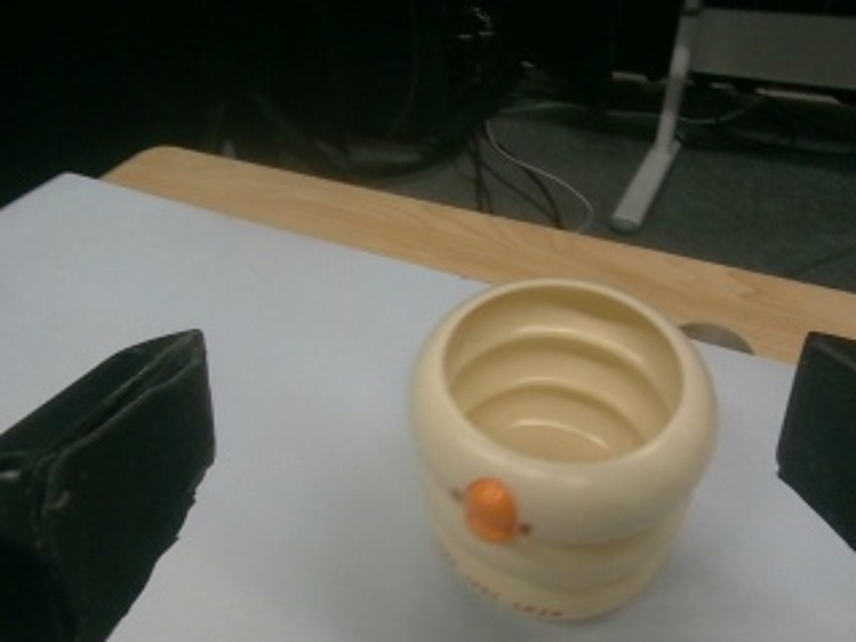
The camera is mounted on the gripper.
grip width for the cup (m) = 0.09
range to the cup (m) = 0.23
